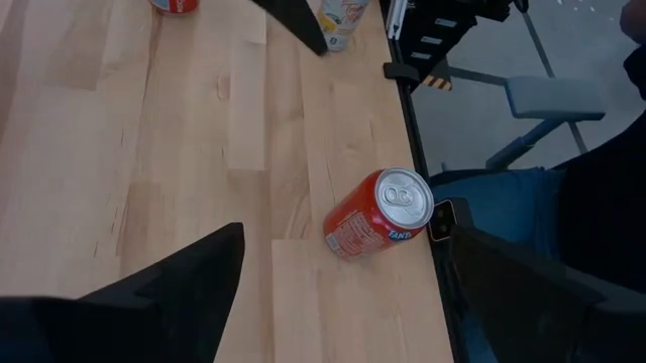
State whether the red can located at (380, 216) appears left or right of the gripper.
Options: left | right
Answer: right
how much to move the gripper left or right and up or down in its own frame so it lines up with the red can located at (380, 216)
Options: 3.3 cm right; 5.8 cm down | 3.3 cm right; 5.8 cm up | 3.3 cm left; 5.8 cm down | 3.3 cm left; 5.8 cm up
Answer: 3.3 cm right; 5.8 cm down
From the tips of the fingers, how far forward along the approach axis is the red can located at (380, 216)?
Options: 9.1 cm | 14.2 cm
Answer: 14.2 cm
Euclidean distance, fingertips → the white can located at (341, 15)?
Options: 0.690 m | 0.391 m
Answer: 0.391 m
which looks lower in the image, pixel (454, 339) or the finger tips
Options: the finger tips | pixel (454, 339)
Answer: pixel (454, 339)
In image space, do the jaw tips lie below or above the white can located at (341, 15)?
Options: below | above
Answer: below
